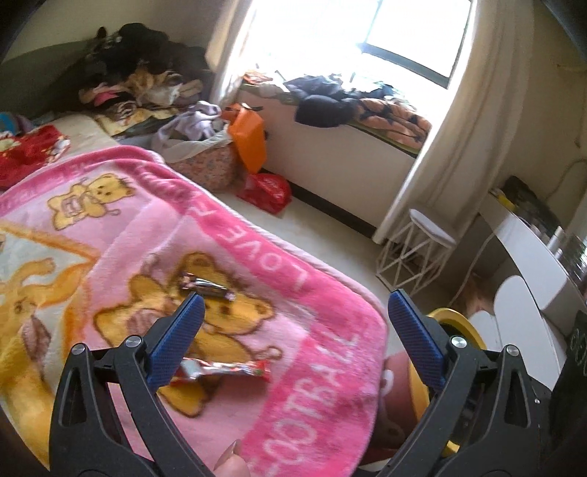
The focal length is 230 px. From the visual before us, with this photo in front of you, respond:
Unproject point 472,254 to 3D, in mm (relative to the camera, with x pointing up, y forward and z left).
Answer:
(-142, 1137, -1178)

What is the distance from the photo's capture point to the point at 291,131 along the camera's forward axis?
148.3 centimetres

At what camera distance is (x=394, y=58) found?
143.6 centimetres

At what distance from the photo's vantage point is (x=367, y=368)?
10.09 inches

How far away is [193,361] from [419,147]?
1.44 m

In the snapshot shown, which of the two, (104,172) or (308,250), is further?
(308,250)

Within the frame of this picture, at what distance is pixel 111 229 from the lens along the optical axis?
0.953 ft

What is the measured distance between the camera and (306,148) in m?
1.49

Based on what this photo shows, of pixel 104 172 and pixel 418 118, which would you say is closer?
pixel 104 172

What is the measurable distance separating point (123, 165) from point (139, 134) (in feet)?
3.40

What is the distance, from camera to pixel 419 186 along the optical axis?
3.573ft

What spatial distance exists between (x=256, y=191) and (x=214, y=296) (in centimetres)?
123.7

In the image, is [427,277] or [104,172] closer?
[104,172]

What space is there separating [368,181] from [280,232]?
26.17 inches

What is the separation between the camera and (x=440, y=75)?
130.8 cm

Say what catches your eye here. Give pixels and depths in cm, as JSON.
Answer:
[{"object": "pink blanket", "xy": [301, 330], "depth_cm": 28.2}, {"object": "red wrapper", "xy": [226, 368], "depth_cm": 19.1}, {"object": "dark wrapper", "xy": [207, 285], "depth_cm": 28.0}]

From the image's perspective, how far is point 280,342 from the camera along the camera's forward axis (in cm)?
25.3

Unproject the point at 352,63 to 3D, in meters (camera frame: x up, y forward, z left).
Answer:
(1.608, 1.636, -0.553)
